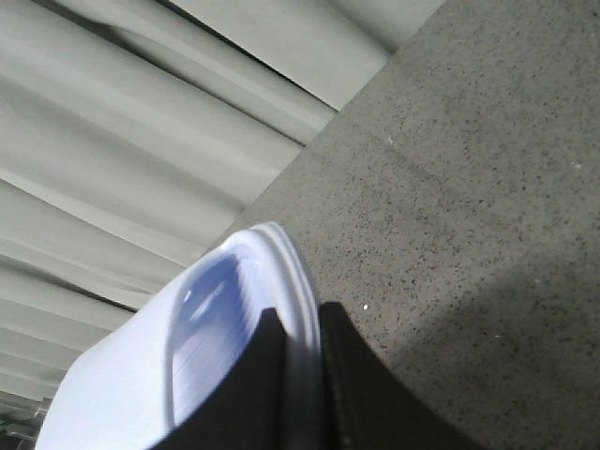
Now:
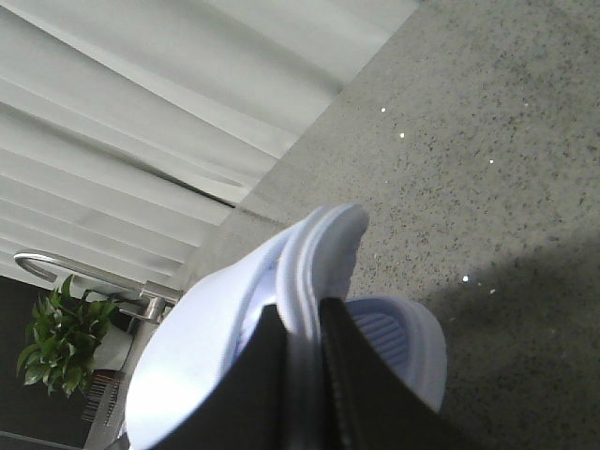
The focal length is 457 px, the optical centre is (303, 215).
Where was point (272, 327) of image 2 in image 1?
on the gripper
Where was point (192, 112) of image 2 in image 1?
[105, 228]
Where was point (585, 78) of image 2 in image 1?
[399, 230]
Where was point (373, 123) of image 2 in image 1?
hidden
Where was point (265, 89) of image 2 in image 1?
[176, 210]
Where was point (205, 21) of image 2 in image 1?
[122, 155]
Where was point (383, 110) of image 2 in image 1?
hidden
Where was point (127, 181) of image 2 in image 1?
[29, 293]
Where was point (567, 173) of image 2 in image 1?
[390, 298]
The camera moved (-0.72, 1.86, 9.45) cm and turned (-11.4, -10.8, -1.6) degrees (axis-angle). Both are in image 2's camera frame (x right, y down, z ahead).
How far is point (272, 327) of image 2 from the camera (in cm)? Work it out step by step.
Match in image 1: it moves with the camera, so can't triangulate
Estimated depth: about 10.0 cm
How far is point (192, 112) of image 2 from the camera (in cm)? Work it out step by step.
Match in image 1: (105, 228)
Lens distortion: small
Corrected for the turn = (105, 228) rotated by (11.4, 10.8, 1.6) degrees = (200, 134)
Parallax in y = 134 - 112 = 22 px
Pixels from centre = 134 - 215 = -81 px
Depth = (focal length * move down - pixels from centre * move ahead) / parallax = (457 * 1.86 - (-81) * 9.45) / 22 = (850.02 - (-765.45)) / 22 = 1615.47 / 22 = 73.4 cm
